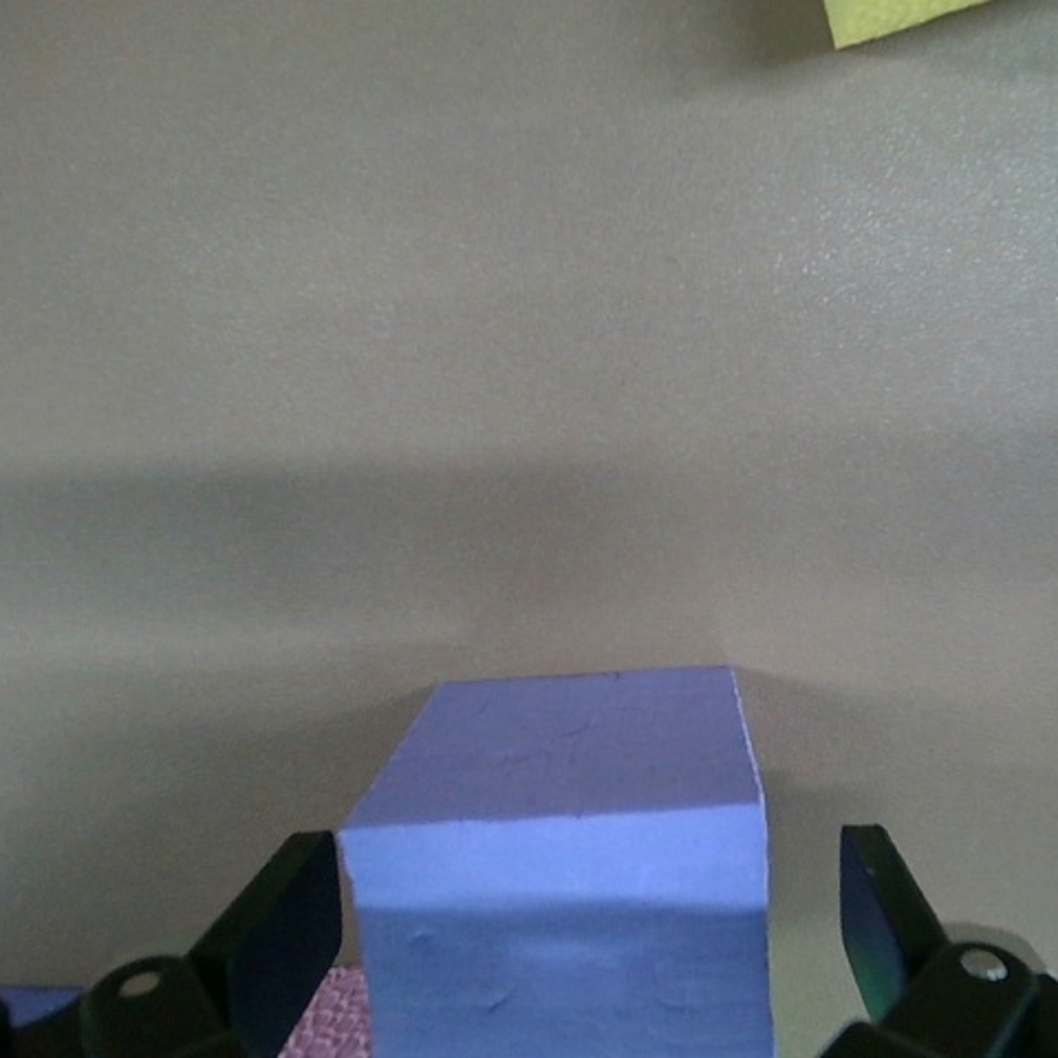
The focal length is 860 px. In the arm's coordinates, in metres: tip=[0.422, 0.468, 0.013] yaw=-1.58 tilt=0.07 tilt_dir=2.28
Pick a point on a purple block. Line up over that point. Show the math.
Purple block: at (565, 849)
Going straight down, the gripper lands at: (590, 843)
Offset right in the image ~ 0.002 m
Offset up in the image ~ 0.025 m
Image right, in the arm's axes = (cos(yaw), sin(yaw)) = (cos(-1.58), sin(-1.58)) = (-0.009, -1.000)
Image up, in the arm's axes = (-sin(yaw), cos(yaw)) = (1.000, -0.009)
Move = offset right * image right + offset up * image up = 0.002 * (-0.009, -1.000) + 0.025 * (1.000, -0.009) = (0.025, -0.002) m
Target = tip + move = (0.422, 0.468) + (0.025, -0.002) = (0.447, 0.466) m
Length of the move = sqrt(0.025**2 + (-0.002)**2) = 0.025 m
Lined up before the move (within 0.02 m)? 0.025 >= 0.02, so no
